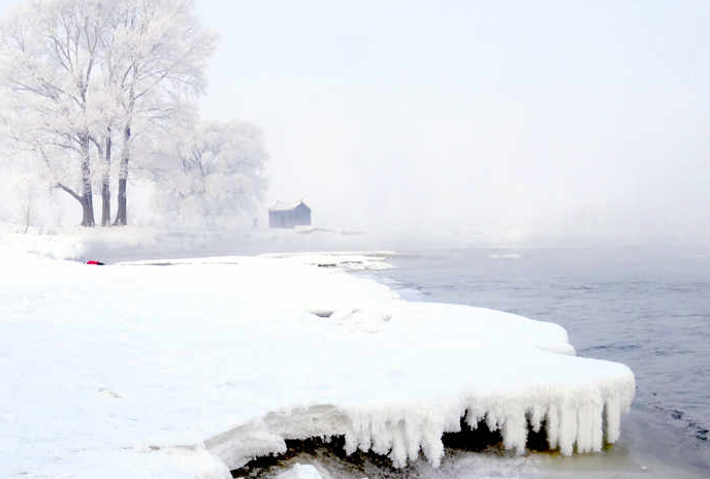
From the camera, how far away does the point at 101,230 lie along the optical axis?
3259cm

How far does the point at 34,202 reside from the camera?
37.1 metres

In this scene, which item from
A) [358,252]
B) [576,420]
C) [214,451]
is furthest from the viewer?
[358,252]

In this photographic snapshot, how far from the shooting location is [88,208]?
33.5 m

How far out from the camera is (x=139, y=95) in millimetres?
34102

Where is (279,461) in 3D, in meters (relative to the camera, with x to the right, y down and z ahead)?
(-0.65, 1.90, 5.32)

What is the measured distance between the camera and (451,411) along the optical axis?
19.0 feet

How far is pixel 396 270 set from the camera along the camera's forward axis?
93.4 ft

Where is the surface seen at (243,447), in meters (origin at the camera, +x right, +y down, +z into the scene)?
(-0.84, 1.56, 4.68)

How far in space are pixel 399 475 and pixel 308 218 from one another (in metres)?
61.4

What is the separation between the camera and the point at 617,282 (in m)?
24.5

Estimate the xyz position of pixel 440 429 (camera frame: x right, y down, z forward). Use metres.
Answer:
(0.75, 1.69, 5.64)

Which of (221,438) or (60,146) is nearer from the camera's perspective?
(221,438)

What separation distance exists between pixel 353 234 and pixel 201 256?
38793 millimetres

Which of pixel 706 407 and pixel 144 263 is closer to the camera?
pixel 706 407

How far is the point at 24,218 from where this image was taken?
37.3 meters

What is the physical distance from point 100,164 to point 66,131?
2.29m

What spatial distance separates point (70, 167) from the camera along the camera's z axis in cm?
3233

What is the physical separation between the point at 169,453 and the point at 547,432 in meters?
4.06

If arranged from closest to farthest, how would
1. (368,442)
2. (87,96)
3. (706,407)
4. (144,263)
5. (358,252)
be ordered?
(368,442) → (706,407) → (144,263) → (87,96) → (358,252)

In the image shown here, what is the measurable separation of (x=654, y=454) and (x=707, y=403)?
2.73m

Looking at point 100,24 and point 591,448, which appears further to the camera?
point 100,24

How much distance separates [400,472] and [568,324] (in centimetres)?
998
